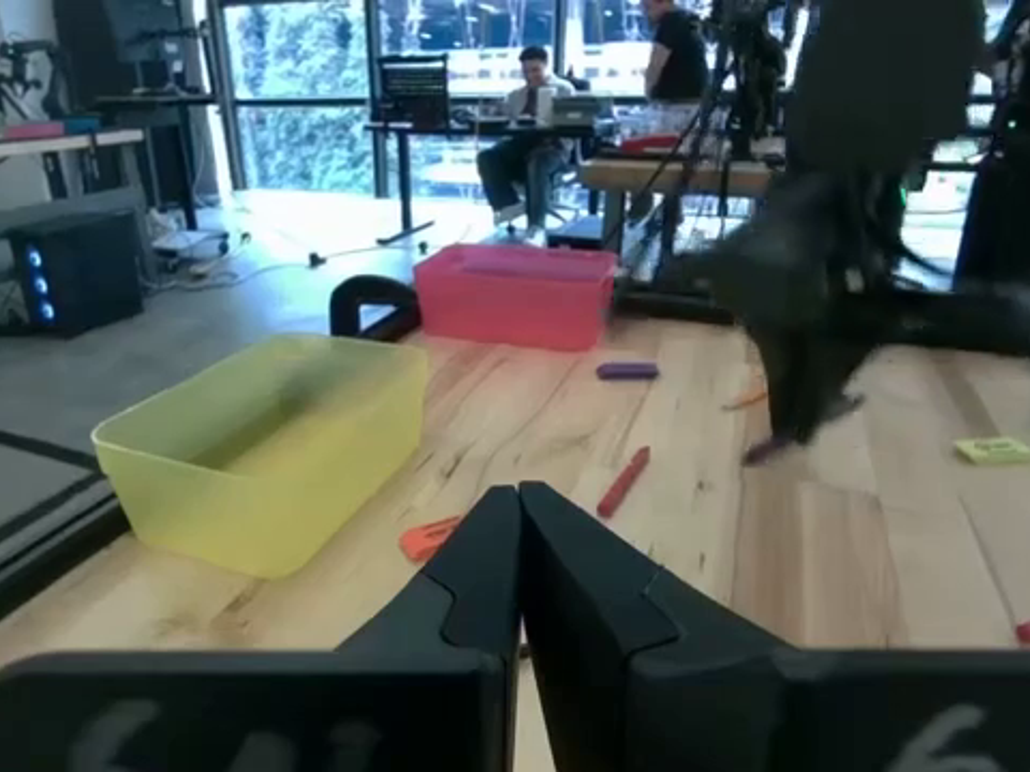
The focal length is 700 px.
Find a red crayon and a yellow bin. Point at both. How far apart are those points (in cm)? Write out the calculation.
Red crayon: at (636, 468), depth ≈ 45.1 cm
Yellow bin: at (254, 453), depth ≈ 47.5 cm
Difference across the image ≈ 25.4 cm
Depth difference = 47.5 − 45.1 = 2.4 cm
Total distance = √(difference across the image² + depth difference²) = √(25.4² + 2.4²) = 25.5 cm
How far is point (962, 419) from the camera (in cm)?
50.7
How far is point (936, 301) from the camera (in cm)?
30.3
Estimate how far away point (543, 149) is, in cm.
357.9
